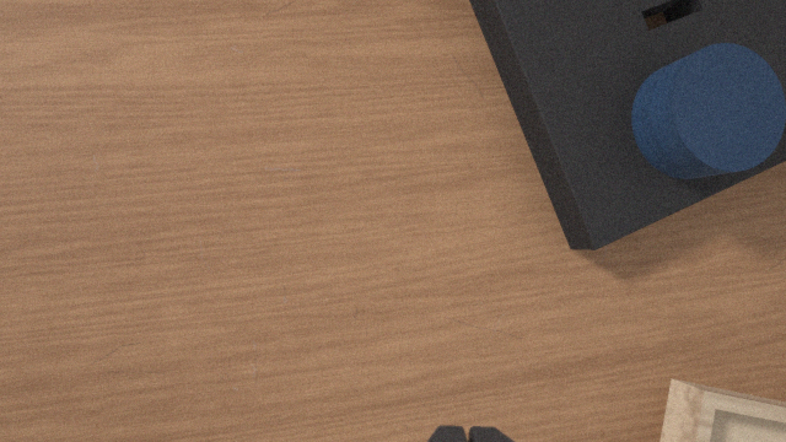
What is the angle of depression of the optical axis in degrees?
80 degrees
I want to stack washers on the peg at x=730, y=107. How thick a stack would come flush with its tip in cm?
2 centimeters
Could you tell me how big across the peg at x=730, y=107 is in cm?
4 centimeters
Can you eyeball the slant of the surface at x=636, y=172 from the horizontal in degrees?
0 degrees
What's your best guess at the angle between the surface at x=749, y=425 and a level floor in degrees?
0 degrees
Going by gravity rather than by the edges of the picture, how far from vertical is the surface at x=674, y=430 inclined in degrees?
0 degrees
